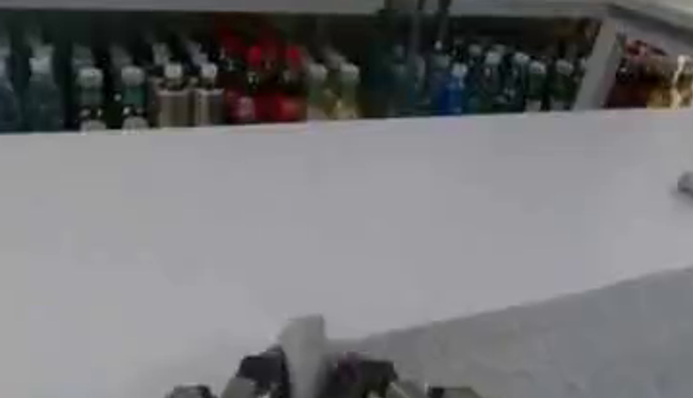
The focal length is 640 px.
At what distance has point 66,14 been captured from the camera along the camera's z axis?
102.5 centimetres

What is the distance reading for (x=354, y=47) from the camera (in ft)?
4.266

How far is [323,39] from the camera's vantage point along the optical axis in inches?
49.21

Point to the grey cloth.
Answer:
(663, 381)

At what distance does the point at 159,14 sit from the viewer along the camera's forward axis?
1.101 metres
